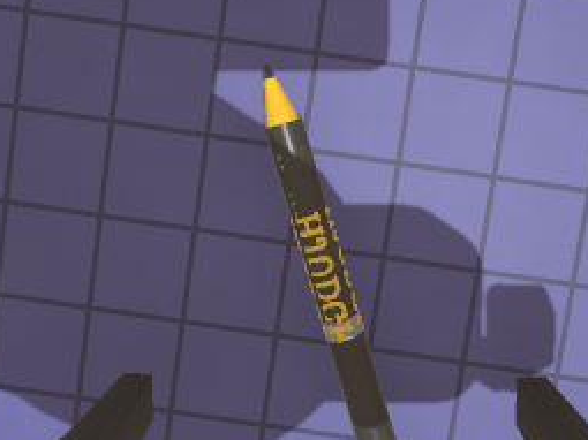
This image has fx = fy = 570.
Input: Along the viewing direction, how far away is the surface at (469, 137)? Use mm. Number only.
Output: 114
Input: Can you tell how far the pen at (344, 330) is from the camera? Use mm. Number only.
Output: 117
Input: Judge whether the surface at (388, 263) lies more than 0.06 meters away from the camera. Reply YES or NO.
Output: YES
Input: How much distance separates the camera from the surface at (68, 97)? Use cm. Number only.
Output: 11.9
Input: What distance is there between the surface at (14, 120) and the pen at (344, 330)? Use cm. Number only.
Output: 8.1
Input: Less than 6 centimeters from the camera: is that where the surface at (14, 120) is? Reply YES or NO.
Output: NO
